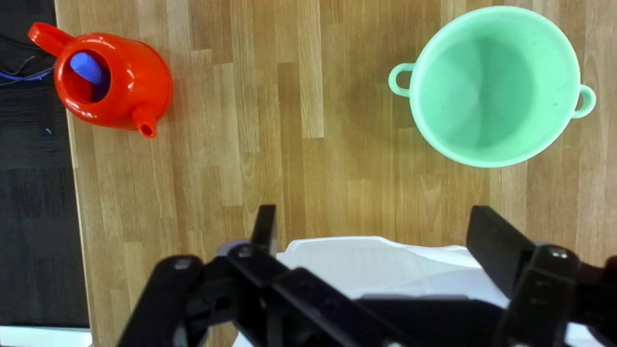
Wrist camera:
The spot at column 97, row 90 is 6 centimetres above the table.
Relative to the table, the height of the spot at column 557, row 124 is 5 centimetres.
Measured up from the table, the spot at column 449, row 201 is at 0 centimetres.
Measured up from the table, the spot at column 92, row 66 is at 8 centimetres.
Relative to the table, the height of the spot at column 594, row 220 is 0 centimetres.
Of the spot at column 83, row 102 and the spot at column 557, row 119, the spot at column 557, row 119 is lower.
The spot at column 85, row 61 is 8 centimetres above the table.
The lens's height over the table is 43 centimetres.
